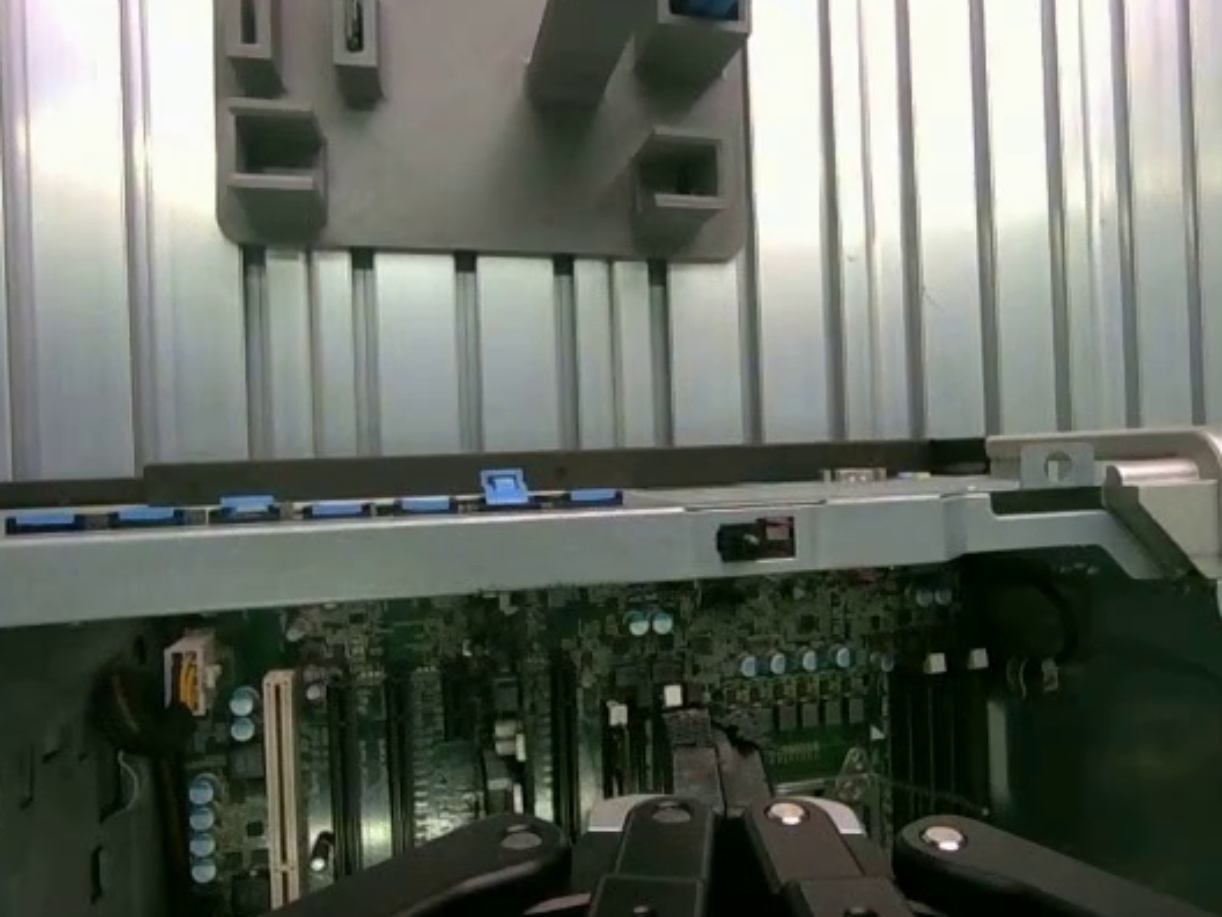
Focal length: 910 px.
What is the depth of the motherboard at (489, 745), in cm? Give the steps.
True size ≈ 31.1 cm
Endpoints: (186, 777), (962, 697)
Size in the image = √((962 - 186)² + (777 - 697)²) = 780 px
Depth = focal length × true size / size in the image = 910 × 31.1 / 780 = 36.3 cm
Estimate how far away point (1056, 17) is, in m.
0.45
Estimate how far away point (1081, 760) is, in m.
0.35
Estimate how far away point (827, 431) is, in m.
0.41
